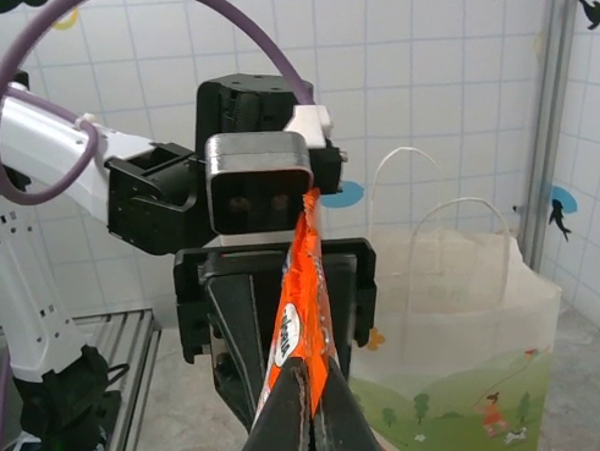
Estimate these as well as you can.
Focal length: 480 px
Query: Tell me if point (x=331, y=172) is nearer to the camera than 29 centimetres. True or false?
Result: True.
